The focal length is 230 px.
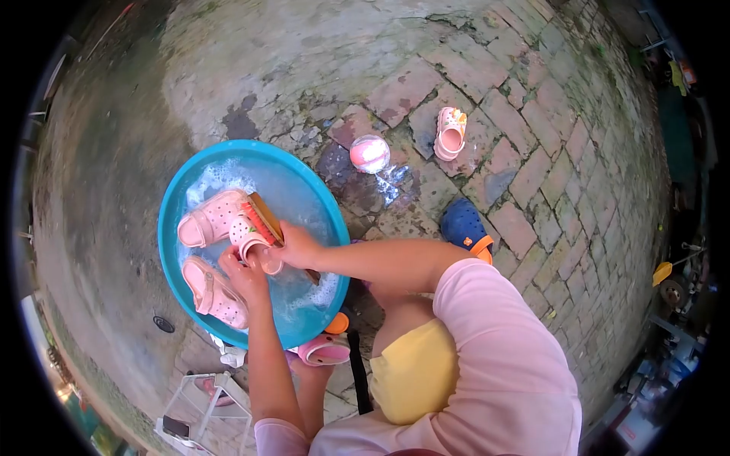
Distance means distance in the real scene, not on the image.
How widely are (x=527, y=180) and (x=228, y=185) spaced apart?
32.50 inches

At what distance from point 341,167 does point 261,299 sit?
358 millimetres

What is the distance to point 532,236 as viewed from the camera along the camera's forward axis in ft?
2.110

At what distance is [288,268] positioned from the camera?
0.460m

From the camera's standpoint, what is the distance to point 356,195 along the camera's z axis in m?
0.580

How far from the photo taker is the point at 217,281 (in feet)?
1.412

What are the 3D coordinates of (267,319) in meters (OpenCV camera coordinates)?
(-0.176, 0.166, 0.348)

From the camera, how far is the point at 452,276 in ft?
0.811

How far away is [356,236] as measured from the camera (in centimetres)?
59.5

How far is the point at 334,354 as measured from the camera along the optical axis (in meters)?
0.586

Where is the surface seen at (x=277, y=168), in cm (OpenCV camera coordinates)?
(-18.3, -10.7, 42.9)

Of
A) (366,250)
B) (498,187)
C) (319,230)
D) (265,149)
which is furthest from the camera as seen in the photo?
(498,187)

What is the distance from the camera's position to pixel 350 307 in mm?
612

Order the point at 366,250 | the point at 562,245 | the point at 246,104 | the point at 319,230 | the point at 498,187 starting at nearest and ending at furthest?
the point at 366,250, the point at 319,230, the point at 246,104, the point at 498,187, the point at 562,245

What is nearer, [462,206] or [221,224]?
[221,224]

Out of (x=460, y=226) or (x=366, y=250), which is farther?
(x=460, y=226)

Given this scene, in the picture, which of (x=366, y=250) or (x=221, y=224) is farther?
(x=221, y=224)

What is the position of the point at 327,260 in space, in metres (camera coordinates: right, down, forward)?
(-0.067, 0.060, 0.365)

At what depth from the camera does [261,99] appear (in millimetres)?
506

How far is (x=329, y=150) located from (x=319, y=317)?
39.2 centimetres

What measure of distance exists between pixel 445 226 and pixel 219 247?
54.9cm

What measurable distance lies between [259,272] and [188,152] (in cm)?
44.5

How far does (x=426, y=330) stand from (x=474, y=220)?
1.341 ft
